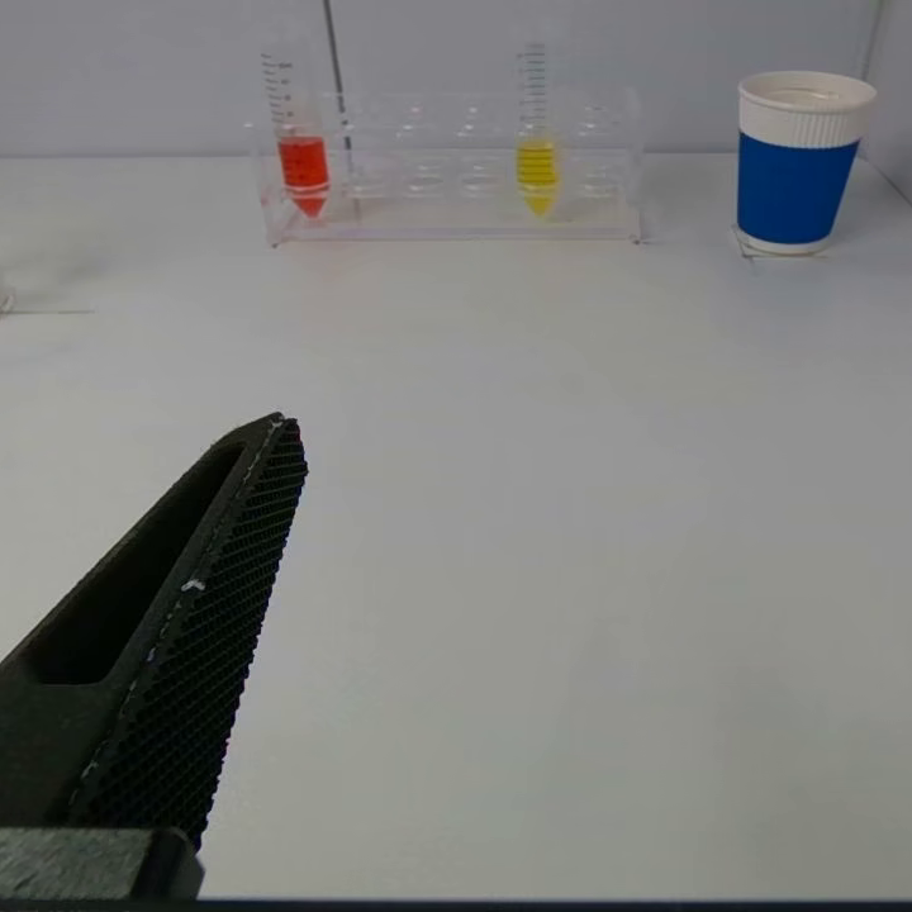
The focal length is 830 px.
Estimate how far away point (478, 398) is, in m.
0.386
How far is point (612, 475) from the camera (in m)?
0.342
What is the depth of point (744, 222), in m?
0.511
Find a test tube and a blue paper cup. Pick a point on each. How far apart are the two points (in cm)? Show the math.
Test tube: at (294, 115), depth ≈ 48.5 cm
Blue paper cup: at (806, 109), depth ≈ 44.6 cm
Offset across the image ≈ 29.1 cm
Depth offset = 48.5 - 44.6 = 3.9 cm
Straight-line distance = sqrt(offset across the image^2 + depth offset^2) = sqrt(29.1^2 + 3.9^2) = 29.4 cm
